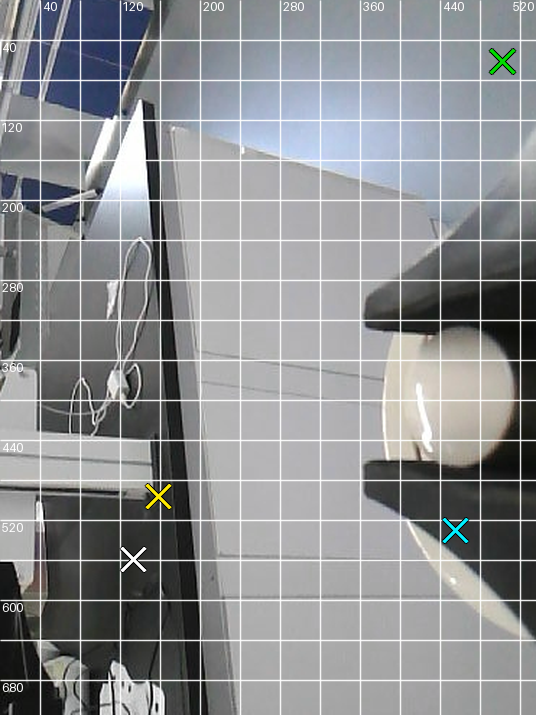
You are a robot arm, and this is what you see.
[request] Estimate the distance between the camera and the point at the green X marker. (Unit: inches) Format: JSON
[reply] {"value_in": 67.3}
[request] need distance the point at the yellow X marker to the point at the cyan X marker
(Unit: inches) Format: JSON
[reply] {"value_in": 39.8}
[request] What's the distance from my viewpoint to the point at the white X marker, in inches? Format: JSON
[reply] {"value_in": 44.5}
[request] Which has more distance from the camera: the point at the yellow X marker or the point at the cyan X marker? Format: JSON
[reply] {"value": "point at the yellow X marker"}
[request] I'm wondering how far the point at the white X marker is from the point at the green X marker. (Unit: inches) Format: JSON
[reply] {"value_in": 54.3}
